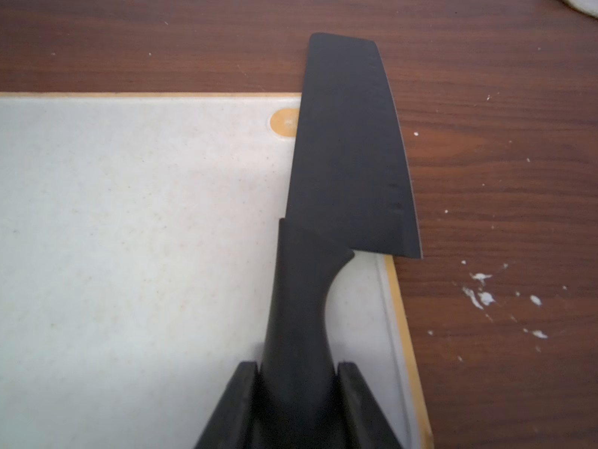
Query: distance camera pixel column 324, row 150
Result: Maybe 150 mm.
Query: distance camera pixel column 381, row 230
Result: Maybe 128 mm.
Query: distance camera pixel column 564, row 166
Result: Maybe 171 mm.
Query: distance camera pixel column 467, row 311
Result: Maybe 123 mm.
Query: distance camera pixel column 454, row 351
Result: Maybe 114 mm.
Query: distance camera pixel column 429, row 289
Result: Maybe 126 mm.
